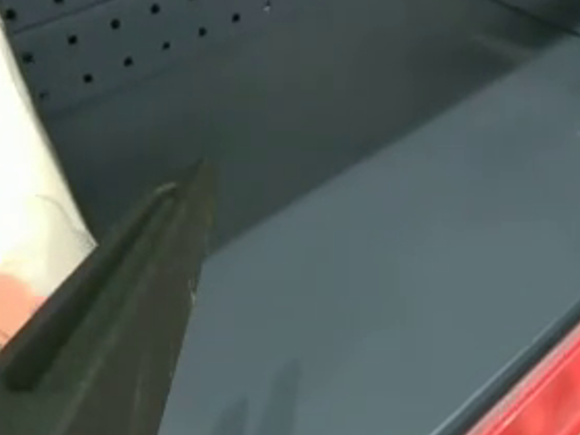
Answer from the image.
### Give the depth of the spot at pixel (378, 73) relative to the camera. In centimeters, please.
About 43.1 cm.

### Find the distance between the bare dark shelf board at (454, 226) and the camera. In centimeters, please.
Roughly 32.9 cm from the viewpoint.

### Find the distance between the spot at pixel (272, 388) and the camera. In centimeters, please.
Somewhere near 28.9 cm.

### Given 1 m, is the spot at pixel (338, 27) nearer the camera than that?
yep

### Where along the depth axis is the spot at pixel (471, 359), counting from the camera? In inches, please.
Its depth is about 10.8 in.

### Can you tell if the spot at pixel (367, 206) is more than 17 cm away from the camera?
yep

